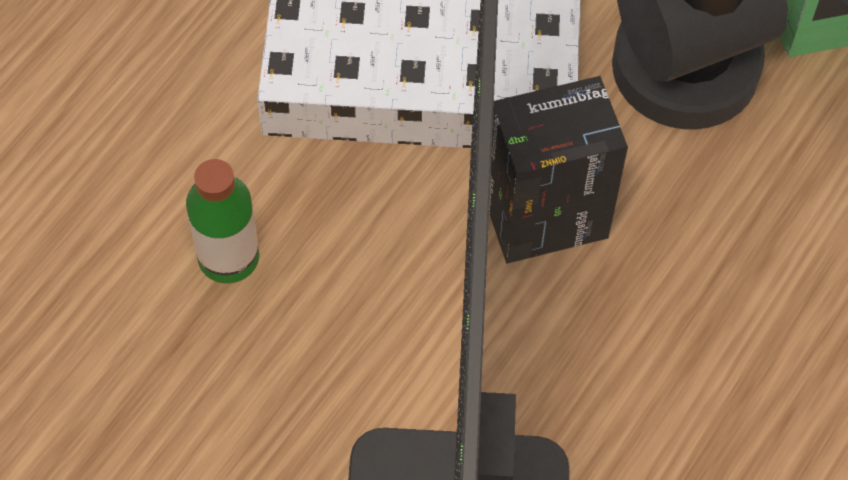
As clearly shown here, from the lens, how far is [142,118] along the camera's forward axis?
157.0 cm

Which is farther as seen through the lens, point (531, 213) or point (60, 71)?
point (60, 71)

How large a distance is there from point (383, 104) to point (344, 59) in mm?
55

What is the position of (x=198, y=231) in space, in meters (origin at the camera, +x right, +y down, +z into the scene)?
(-0.176, -0.007, 1.429)

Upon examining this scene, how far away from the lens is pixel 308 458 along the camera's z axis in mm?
1427

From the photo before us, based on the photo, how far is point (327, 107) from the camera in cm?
151.6

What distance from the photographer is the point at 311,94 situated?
151.6cm

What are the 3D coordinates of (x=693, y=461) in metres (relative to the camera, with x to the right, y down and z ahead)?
(0.210, 0.173, 1.429)

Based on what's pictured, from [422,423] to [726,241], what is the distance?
0.300 meters

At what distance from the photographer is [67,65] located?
159.5cm

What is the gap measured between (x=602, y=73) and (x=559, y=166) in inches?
9.26

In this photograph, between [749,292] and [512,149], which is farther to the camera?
[749,292]

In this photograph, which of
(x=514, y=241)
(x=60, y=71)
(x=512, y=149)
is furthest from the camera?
(x=60, y=71)

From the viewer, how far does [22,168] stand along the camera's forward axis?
60.86 inches

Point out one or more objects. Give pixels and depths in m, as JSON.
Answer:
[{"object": "box", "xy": [555, 168], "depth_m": 1.387}]

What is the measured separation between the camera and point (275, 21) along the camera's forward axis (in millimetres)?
1550

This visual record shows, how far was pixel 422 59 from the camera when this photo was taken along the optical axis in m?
1.534

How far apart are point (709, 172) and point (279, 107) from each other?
0.366 m
